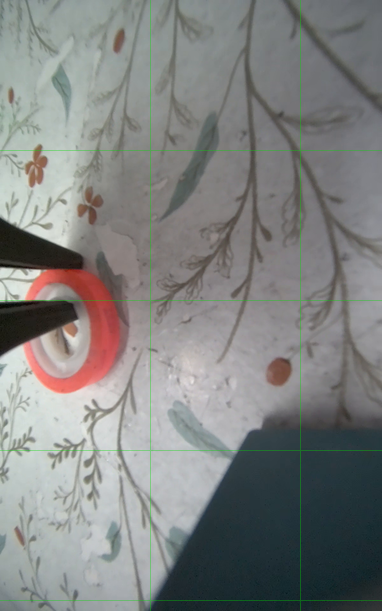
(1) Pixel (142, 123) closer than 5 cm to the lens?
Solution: no
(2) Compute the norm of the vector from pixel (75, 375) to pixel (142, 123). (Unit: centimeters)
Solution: 9.8 cm
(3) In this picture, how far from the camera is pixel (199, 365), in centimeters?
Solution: 6.6 cm
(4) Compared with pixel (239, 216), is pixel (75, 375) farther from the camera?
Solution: yes
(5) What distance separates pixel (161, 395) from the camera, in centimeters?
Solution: 7.2 cm
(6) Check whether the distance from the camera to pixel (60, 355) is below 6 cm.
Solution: no
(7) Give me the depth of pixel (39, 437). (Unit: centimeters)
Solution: 10.5 cm
